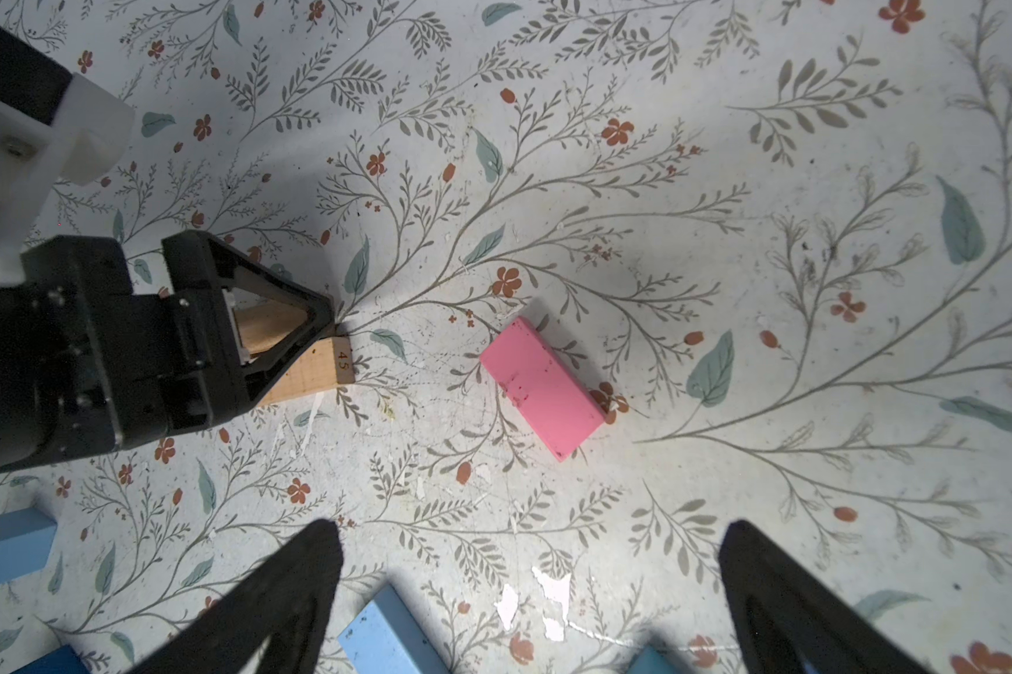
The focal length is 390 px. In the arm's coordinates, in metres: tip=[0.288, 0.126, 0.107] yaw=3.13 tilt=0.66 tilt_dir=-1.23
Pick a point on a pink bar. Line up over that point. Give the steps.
Pink bar: at (553, 403)
Where the gripper would land: (579, 460)
Offset right in the picture ≈ -0.009 m
Offset up in the picture ≈ 0.027 m
Picture right, in the arm's axes = (cos(yaw), sin(yaw)) = (cos(3.13), sin(3.13)) = (-1.000, 0.012)
Picture up, in the arm's axes = (-sin(yaw), cos(yaw)) = (-0.012, -1.000)
Move = offset right × picture right + offset up × picture up = -0.009 × (-1.000, 0.012) + 0.027 × (-0.012, -1.000) = (0.009, -0.027) m
Target = tip + move = (0.288, 0.126) + (0.009, -0.027) = (0.297, 0.099) m
Length of the move = √(0.009² + (-0.027)²) = 0.028 m
Lined up already (within 0.02 m)? 0.028 ≥ 0.02, so no
